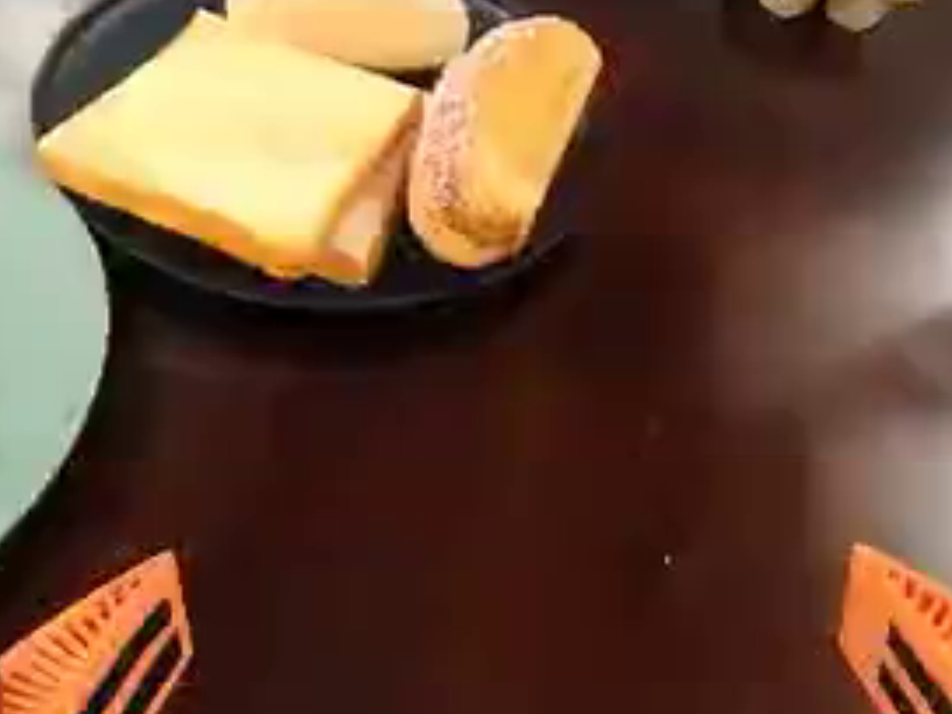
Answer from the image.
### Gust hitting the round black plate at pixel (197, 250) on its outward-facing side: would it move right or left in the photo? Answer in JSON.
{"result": "right"}

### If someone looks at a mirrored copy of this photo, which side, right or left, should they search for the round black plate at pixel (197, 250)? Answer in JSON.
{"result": "right"}

